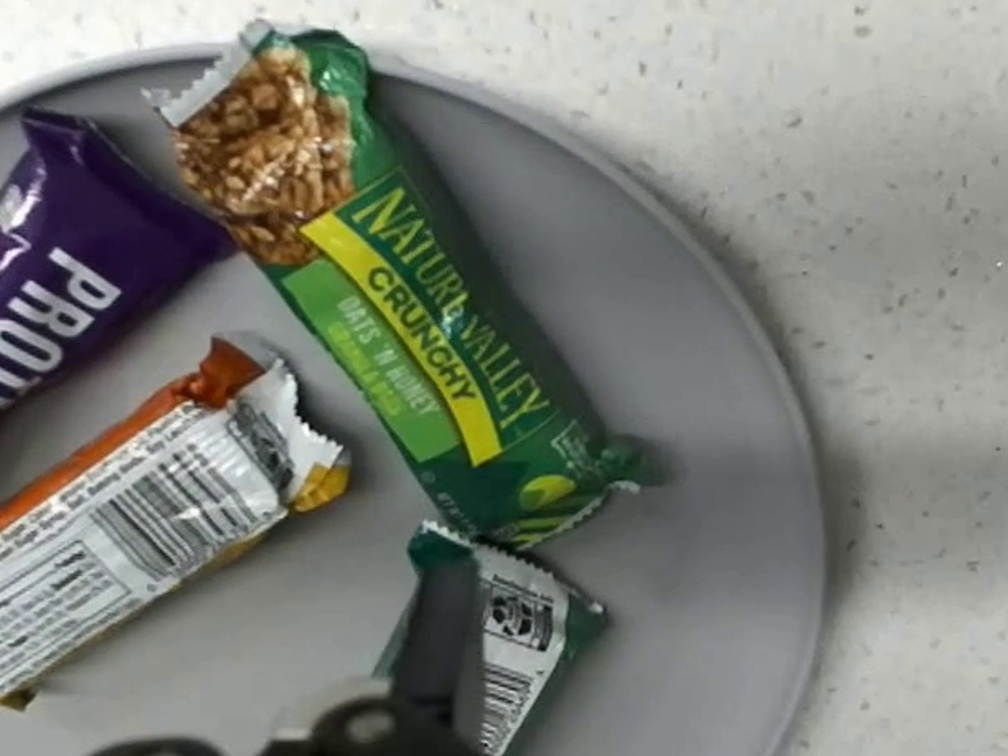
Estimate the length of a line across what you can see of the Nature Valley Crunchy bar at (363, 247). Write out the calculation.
Physical span ≈ 13.1 cm
Opposite edges: (230, 54), (559, 530)
Span in the image = √((559 - 230)² + (530 - 54)²) = 579 px
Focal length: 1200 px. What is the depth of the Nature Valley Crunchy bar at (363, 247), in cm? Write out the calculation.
Distance = focal length · physical span / span in the image = 1200 · 13.1 / 579 = 27.2 cm
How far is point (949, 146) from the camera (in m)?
0.276
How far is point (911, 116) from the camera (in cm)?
27.3
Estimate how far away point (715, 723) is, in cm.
33.0
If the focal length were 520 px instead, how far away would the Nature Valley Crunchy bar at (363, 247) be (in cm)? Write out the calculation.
Distance = focal length · physical span / span in the image = 520 · 13.1 / 579 = 11.8 cm
